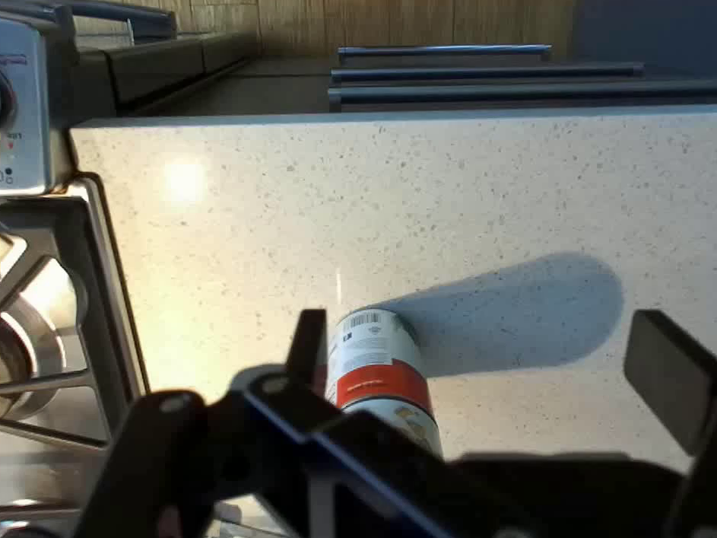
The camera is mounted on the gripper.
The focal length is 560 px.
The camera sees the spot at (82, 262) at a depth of 383 mm.
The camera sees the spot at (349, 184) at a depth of 394 mm.
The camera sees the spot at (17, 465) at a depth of 532 mm.
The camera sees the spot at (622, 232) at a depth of 415 mm.
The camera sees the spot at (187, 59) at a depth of 599 mm.
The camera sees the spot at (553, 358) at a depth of 462 mm.
